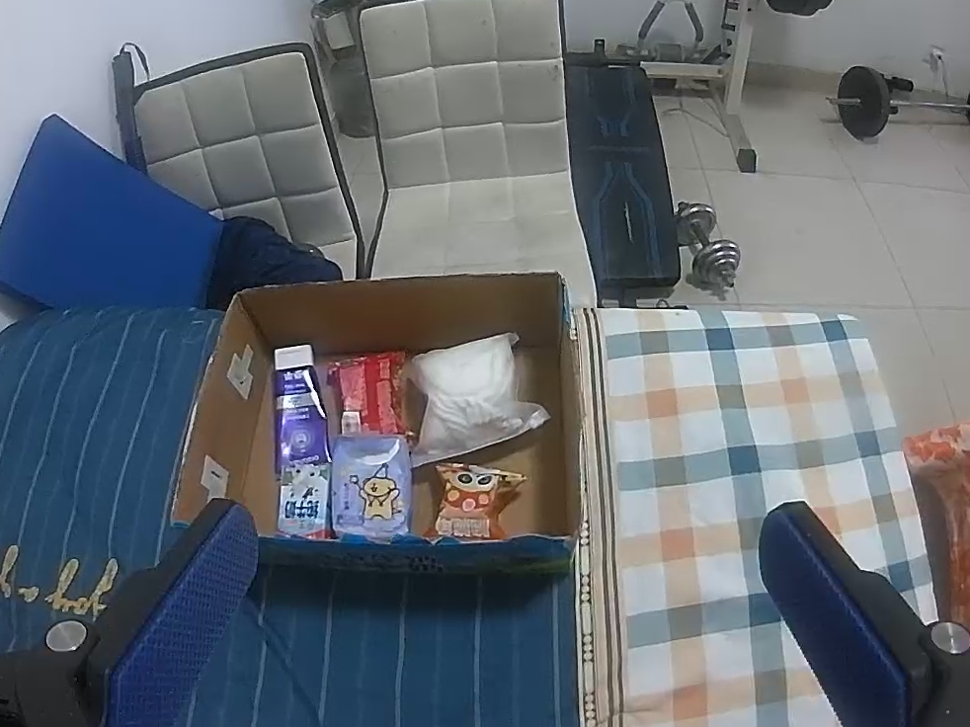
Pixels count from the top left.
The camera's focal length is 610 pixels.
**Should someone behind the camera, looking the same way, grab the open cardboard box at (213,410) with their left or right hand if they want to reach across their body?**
right

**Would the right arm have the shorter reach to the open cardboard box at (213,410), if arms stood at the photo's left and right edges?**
no

